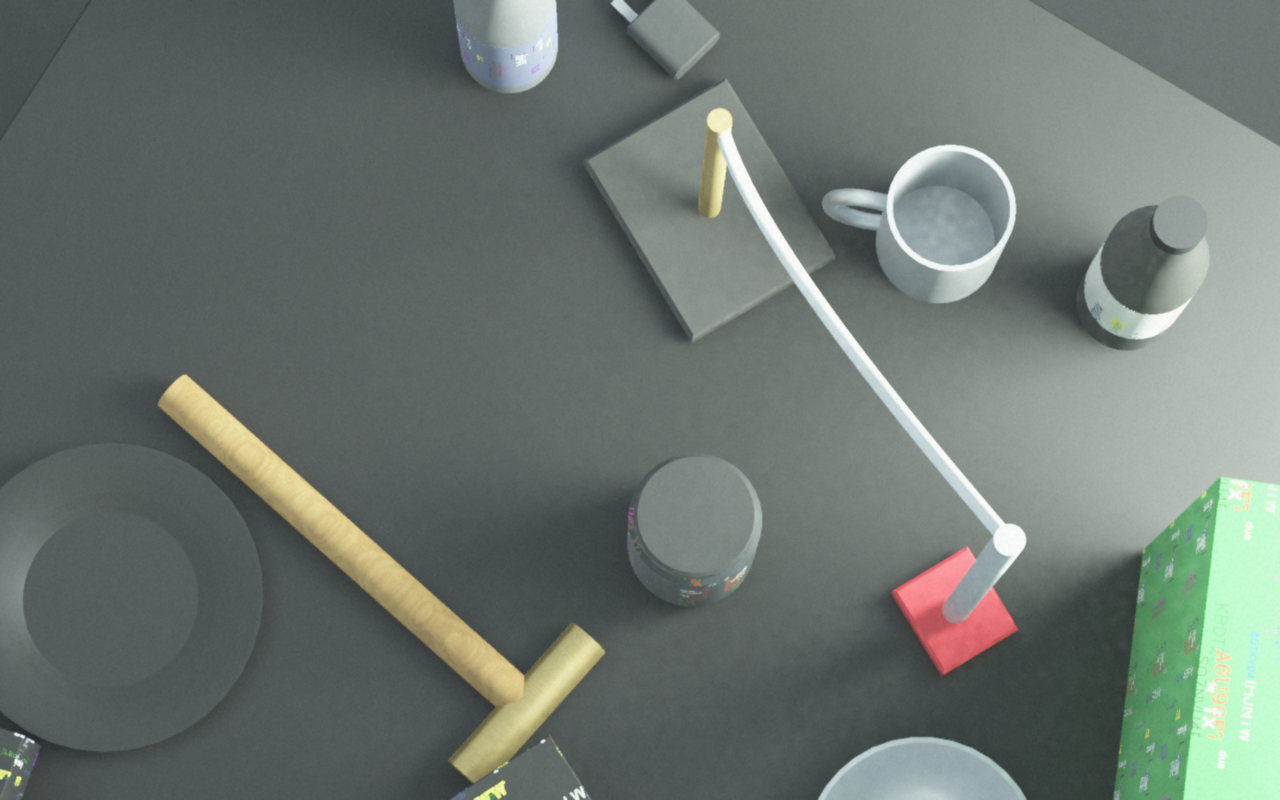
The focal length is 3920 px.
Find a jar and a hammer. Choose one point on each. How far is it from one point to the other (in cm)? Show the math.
Jar: at (693, 529), depth ≈ 222.9 cm
Hammer: at (396, 589), depth ≈ 232.5 cm
Difference across the image ≈ 17.9 cm
Depth difference = 232.5 - 222.9 = 9.6 cm
Distance = √(difference across the image² + depth difference²) = √(17.9² + 9.6²) = 20.3 cm
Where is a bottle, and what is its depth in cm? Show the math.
Pixel: (1145, 274)
Opposite edges: (1104, 242), (1190, 299)
Size in the image = √((1190 - 1104)² + (299 - 242)²) = 103 px
Actual size ≈ 5.9 cm
Distance from the camera = focal length × actual size / size in the image = 3920 × 5.9 / 103 = 224.5 cm
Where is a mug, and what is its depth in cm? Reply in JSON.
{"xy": [936, 222], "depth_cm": 238.7}
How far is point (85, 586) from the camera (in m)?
2.345
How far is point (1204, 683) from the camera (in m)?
2.045
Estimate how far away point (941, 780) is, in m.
2.319
